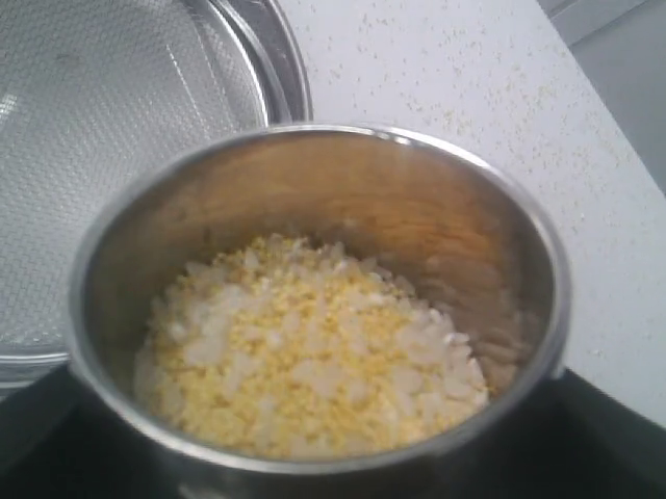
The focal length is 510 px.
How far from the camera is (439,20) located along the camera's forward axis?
0.368 m

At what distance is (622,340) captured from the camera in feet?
1.235

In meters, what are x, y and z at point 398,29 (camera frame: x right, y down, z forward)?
(0.045, -0.134, 0.349)

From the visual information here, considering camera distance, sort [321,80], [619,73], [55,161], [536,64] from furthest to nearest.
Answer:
[619,73], [536,64], [321,80], [55,161]

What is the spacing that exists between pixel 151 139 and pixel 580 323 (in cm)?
30.4

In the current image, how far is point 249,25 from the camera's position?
0.825ft

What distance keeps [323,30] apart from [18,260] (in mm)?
214

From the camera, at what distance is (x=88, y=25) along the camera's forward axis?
0.258m

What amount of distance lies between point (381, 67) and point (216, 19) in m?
0.116

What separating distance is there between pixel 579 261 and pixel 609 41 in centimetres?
62.2

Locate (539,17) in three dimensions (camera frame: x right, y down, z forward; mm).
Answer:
(167, -169, 416)

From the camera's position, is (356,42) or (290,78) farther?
(356,42)

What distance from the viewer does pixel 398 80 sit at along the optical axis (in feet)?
1.114

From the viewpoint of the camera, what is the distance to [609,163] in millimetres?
414

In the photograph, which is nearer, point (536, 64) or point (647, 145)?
point (536, 64)

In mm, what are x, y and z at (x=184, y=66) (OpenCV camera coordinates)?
(-76, -84, 268)

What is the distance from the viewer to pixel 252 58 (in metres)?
0.260

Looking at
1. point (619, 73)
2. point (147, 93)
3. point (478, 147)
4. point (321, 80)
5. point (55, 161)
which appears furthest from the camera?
point (619, 73)

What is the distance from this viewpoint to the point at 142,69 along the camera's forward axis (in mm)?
263

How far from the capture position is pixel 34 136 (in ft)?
0.775

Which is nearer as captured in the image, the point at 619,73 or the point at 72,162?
the point at 72,162

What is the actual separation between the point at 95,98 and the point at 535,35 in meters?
0.330
